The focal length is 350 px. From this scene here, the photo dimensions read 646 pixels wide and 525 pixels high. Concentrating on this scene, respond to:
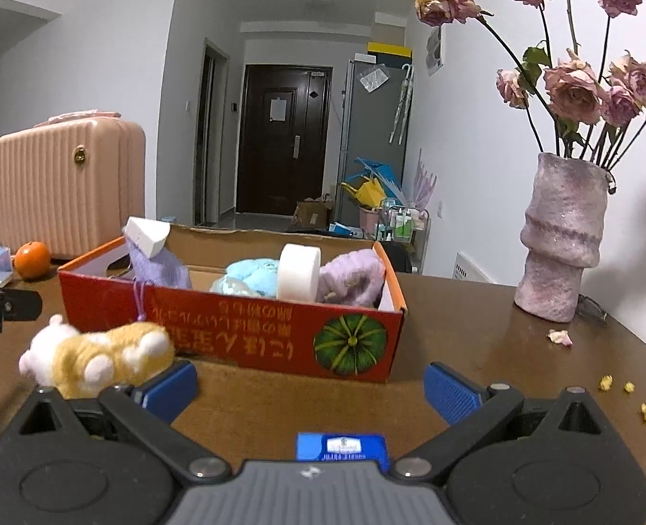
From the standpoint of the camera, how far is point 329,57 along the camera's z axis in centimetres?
416.1

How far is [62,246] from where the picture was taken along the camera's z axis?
458 mm

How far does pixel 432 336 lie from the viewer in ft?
1.246

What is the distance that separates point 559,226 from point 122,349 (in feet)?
1.707

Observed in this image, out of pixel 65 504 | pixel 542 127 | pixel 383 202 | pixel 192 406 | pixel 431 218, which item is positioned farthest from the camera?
pixel 383 202

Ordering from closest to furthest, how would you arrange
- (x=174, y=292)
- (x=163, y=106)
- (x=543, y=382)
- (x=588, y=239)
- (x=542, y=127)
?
(x=174, y=292) → (x=543, y=382) → (x=588, y=239) → (x=542, y=127) → (x=163, y=106)

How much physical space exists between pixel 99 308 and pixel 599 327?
0.676 metres

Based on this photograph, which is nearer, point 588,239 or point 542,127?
point 588,239

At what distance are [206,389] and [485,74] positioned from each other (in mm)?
1495

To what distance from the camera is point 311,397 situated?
0.263m

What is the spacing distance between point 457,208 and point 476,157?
27.9 centimetres

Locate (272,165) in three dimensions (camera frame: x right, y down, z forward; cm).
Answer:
(-69.6, -135.1, 470.6)

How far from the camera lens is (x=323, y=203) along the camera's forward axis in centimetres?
431.5

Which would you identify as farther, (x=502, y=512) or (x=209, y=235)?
(x=209, y=235)

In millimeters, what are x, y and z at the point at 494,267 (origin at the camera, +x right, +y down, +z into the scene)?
(591, 13, 1109)

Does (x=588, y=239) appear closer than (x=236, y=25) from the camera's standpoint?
Yes

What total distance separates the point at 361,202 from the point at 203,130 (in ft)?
6.682

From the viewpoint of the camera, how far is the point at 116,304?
10.77 inches

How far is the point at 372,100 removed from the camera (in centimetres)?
275.5

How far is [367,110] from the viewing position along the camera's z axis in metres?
2.785

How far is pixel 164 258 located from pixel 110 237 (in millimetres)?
243

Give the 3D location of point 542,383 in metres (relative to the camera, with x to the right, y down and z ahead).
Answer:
(0.228, 0.121, 0.295)

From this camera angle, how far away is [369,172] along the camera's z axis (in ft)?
8.920
